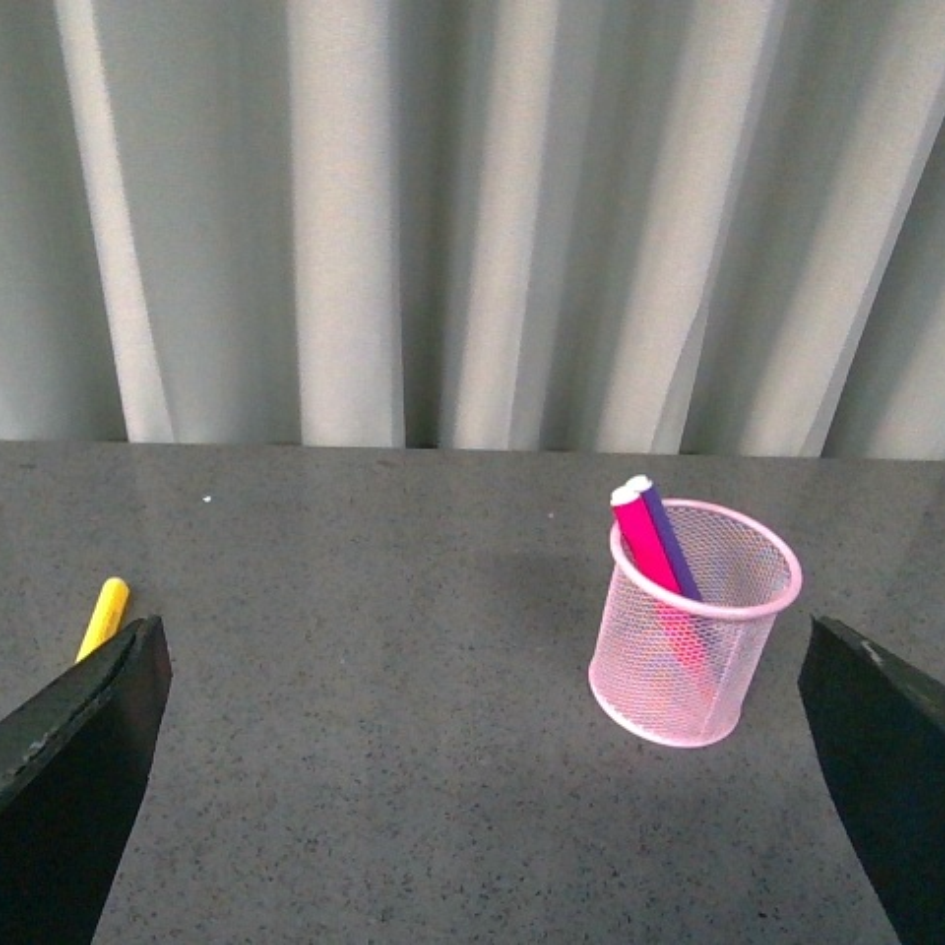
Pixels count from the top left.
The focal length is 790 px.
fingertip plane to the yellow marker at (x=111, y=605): 290 mm.
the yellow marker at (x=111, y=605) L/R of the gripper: Left.
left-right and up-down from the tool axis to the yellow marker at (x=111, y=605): Left by 183 mm / down by 225 mm.
